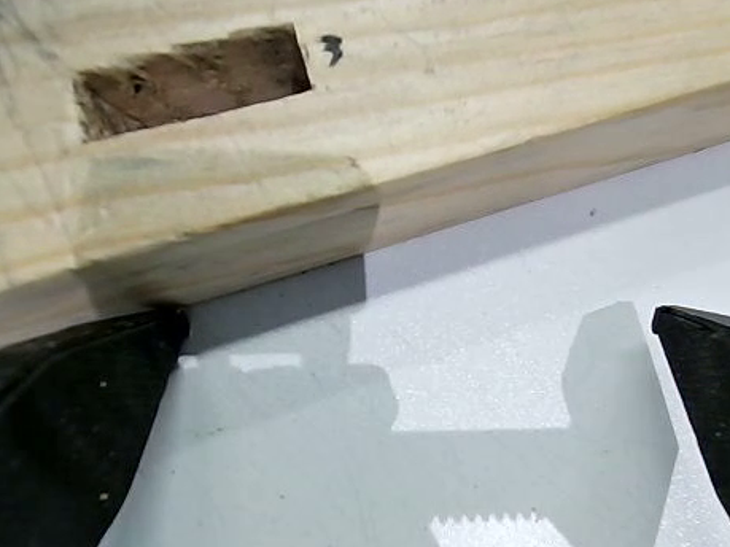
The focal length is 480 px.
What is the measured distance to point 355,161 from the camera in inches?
3.14

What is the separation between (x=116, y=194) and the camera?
3.02 inches

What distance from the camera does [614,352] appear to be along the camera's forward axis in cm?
10.5

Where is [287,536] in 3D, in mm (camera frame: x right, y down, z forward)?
(-15, 52, 95)

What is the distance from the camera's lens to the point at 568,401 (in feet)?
0.335

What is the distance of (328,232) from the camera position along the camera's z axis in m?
0.092

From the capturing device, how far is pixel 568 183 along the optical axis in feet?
0.368

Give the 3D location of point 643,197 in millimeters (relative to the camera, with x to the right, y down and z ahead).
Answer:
(70, -19, 117)

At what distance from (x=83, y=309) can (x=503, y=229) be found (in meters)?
0.087

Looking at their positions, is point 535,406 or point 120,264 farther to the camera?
point 535,406

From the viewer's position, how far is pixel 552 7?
8.9 cm

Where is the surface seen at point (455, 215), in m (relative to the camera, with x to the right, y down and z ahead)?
(0.020, -0.013, 0.107)

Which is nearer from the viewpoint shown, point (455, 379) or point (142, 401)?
point (142, 401)

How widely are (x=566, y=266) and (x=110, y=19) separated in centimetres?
10.0

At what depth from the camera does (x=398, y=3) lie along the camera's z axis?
86 mm

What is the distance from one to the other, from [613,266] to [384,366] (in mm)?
60

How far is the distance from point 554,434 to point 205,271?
7.9 centimetres

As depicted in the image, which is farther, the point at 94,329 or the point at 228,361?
the point at 228,361

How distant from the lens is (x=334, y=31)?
0.084 meters

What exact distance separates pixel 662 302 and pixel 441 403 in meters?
0.059

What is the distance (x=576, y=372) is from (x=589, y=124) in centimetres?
5.3
